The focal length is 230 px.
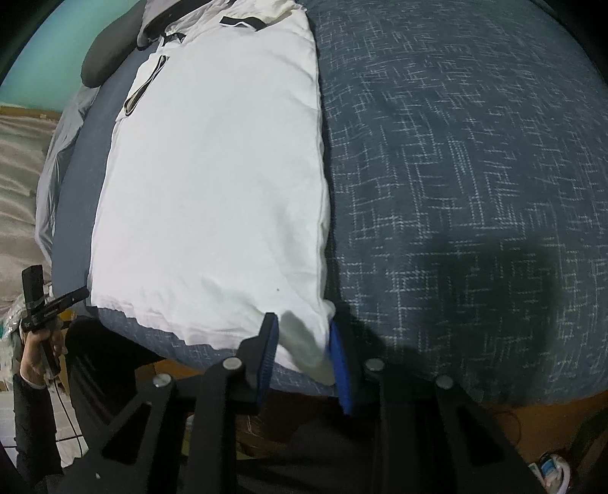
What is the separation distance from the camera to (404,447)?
41mm

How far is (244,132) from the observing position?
157 mm

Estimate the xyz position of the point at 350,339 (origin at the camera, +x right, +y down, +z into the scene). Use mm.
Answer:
(21, 35, 97)

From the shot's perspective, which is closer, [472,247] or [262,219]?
[472,247]

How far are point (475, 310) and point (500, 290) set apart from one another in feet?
0.06

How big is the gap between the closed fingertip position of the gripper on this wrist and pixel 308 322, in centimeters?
1.4

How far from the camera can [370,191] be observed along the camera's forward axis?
0.12m

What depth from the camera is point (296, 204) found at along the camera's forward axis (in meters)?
0.13

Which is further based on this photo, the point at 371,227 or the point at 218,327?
the point at 218,327

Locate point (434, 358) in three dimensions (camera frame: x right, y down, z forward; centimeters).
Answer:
(6.6, 4.9, 9.5)

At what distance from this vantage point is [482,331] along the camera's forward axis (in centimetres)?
8.6

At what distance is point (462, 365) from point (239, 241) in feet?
0.49

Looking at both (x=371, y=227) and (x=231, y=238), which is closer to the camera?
(x=371, y=227)

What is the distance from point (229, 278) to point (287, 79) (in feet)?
0.54

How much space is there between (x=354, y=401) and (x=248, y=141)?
6.75 inches

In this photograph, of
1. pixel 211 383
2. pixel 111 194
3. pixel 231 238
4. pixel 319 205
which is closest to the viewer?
pixel 211 383

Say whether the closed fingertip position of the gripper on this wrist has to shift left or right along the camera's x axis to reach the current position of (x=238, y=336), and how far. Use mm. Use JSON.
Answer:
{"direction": "left", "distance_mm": 42}

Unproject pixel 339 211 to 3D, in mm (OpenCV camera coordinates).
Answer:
(20, -27, 125)

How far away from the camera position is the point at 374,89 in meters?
0.12

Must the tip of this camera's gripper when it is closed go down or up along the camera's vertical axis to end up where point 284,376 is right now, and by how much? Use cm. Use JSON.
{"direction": "down", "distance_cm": 3.5}

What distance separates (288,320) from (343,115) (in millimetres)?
131

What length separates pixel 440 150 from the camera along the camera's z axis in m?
0.10

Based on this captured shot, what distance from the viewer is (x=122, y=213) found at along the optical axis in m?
0.25

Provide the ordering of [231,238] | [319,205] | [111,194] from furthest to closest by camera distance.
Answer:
[111,194] → [231,238] → [319,205]

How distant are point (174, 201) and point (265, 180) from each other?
0.338 ft

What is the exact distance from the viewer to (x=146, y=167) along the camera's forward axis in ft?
0.74

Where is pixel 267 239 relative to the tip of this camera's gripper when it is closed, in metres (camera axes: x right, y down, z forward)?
(-0.022, -0.049, 0.006)
